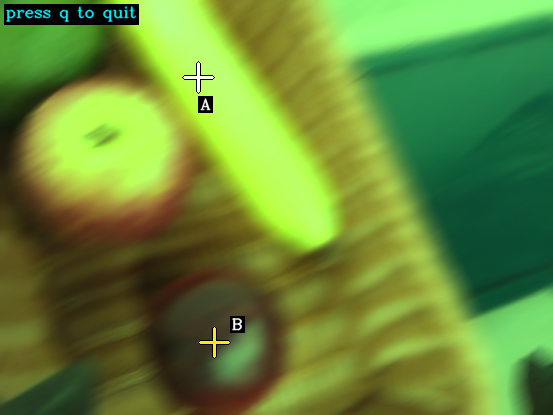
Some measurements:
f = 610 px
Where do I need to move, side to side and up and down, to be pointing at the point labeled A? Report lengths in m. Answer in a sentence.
0.052 m to the left and 0.036 m up should do it.

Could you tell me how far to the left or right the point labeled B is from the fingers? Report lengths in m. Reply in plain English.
Roughly 0.037 m to the left for the point labeled B.

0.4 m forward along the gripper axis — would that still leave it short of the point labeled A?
No.

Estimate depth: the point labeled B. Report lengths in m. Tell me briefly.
0.233 m or so.

